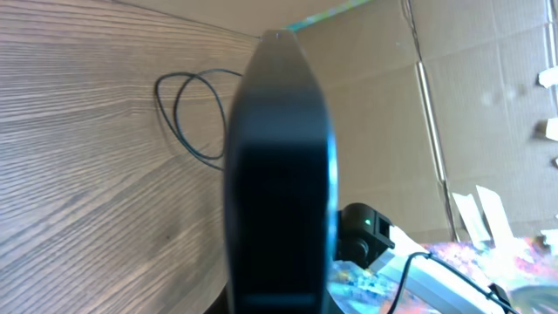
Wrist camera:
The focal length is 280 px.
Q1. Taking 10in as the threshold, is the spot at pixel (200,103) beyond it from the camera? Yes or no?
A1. Yes

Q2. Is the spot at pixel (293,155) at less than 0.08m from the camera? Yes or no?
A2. Yes

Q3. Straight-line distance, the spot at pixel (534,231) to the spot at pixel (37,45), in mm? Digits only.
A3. 1228

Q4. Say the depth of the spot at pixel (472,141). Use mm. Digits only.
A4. 832

